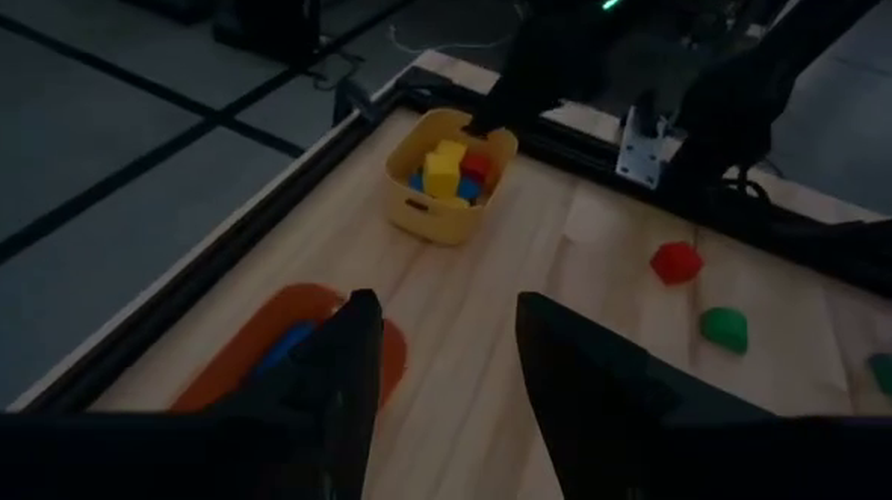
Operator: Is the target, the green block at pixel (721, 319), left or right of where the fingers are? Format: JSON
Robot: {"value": "right"}
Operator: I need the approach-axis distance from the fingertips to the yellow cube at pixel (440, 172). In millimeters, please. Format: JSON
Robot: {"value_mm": 351}
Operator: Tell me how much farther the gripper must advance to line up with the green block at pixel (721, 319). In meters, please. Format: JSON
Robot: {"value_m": 0.296}
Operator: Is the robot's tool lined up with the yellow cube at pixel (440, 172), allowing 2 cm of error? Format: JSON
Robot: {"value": false}
